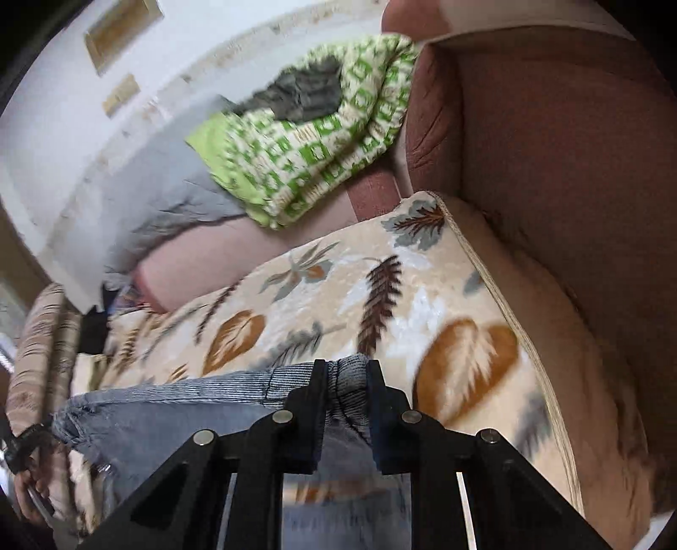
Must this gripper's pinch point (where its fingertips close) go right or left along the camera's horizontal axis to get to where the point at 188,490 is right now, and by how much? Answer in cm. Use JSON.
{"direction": "left", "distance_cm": 4.0}

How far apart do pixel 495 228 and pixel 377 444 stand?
1.413ft

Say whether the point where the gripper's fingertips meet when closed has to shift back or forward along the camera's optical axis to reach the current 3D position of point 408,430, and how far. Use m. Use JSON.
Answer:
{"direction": "back", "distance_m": 0.058}

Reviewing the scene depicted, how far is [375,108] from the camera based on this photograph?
423 millimetres

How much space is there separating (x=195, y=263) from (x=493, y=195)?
722 mm

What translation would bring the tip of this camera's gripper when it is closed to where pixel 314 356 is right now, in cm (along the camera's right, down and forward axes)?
(-4.0, 4.4, 22.2)

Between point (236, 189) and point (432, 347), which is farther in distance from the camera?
point (236, 189)

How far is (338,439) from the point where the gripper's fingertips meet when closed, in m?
0.04

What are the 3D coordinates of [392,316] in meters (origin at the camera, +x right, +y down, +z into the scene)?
(0.068, 0.026, 0.348)

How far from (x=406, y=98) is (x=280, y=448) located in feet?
1.92

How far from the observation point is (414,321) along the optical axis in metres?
0.33

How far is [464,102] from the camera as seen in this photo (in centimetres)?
36.5

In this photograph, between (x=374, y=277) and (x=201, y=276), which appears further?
(x=201, y=276)

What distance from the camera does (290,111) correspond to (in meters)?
0.40

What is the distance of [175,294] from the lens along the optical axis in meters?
0.68

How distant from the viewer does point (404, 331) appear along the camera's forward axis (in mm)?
325

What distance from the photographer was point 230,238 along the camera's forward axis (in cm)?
59.5

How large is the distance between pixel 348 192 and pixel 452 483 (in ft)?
1.87

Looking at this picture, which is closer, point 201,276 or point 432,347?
point 432,347

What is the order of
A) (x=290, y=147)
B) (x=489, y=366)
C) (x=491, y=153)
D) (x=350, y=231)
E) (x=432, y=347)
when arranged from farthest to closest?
(x=350, y=231), (x=290, y=147), (x=491, y=153), (x=432, y=347), (x=489, y=366)

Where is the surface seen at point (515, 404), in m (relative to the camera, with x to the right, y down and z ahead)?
(0.175, 0.108, 0.204)

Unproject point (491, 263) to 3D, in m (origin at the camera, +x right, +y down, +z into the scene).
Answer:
(0.219, -0.050, 0.337)

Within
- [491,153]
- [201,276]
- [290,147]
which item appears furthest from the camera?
[201,276]

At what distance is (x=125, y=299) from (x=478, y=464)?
1.06m

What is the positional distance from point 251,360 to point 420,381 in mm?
257

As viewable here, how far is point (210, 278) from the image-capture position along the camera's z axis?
0.65 m

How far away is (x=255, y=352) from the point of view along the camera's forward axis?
0.39m
